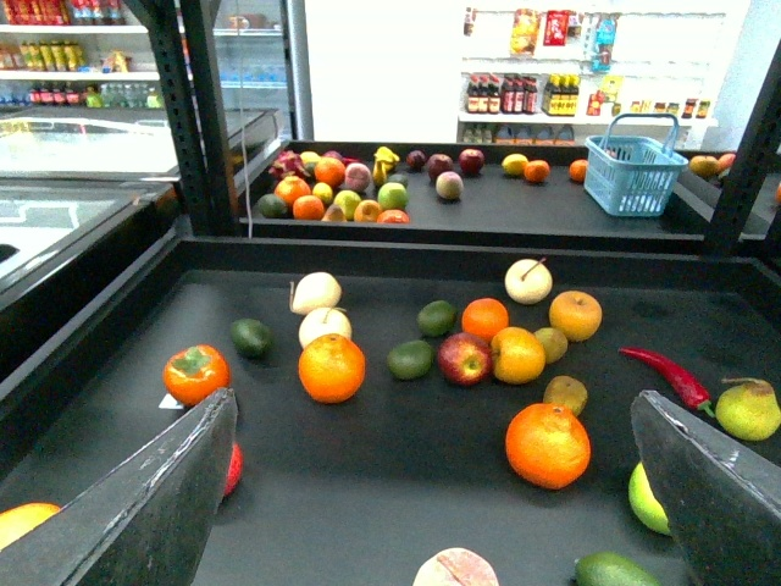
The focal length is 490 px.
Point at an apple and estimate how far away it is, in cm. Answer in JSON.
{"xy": [465, 360], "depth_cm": 73.5}
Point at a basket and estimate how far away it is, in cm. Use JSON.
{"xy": [632, 171], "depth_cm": 145.1}
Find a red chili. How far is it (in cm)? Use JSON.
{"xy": [692, 393], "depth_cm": 71.1}
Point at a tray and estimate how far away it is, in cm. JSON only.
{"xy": [356, 488], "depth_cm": 59.9}
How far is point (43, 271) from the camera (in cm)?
82.7
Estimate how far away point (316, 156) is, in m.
1.653
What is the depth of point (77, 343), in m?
0.744
